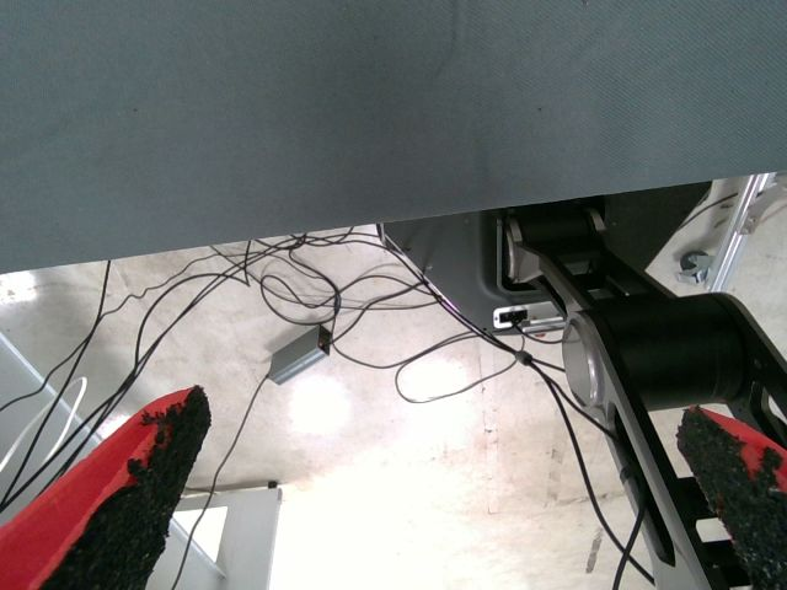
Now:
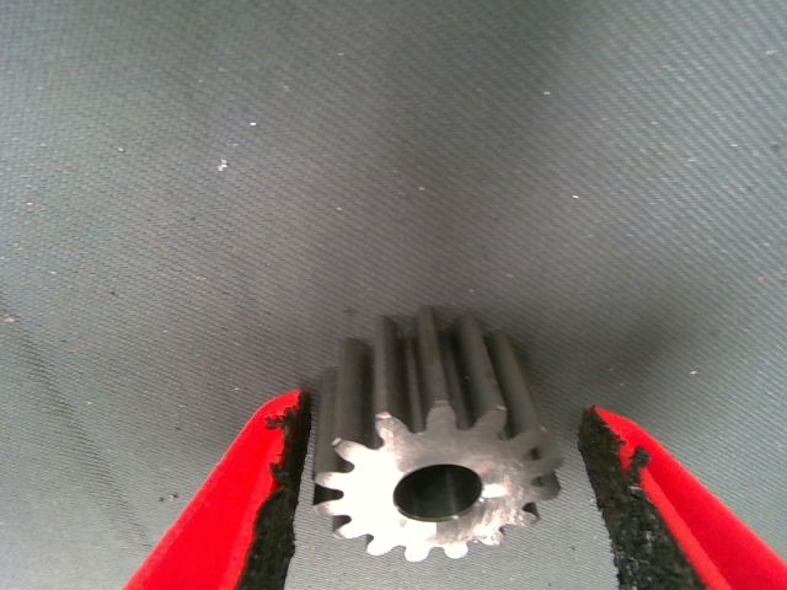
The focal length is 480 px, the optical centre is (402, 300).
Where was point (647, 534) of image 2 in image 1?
on the gripper
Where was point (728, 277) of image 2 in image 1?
out of view
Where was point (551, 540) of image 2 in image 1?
out of view
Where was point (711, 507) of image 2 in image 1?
on the gripper
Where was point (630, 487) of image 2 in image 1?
on the gripper
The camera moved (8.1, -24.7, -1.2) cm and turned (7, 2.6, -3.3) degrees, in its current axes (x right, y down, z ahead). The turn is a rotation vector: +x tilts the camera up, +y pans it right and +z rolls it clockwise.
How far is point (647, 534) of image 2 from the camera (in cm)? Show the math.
In image 1: it moves with the camera, so can't triangulate
Estimated depth ≈ 6.9 cm
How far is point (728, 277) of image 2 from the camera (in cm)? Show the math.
In image 1: out of view, so can't triangulate
Estimated depth ≈ 8.8 cm
